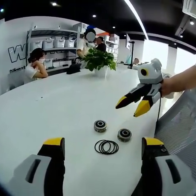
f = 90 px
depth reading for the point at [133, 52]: 4487 millimetres
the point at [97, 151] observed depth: 197 millimetres
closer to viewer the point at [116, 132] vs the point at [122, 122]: The point at [116, 132]
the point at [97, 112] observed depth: 358 millimetres
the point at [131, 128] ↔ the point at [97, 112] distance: 153 millimetres
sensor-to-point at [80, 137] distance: 241 millimetres
